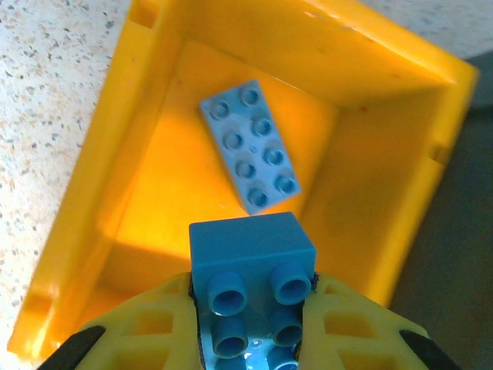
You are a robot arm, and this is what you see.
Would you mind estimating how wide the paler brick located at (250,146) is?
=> 1.2 in.
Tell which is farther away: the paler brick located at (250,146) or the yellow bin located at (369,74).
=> The paler brick.
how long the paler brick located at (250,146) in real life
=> 2.5 in.
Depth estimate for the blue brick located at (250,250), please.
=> 2.9 in.
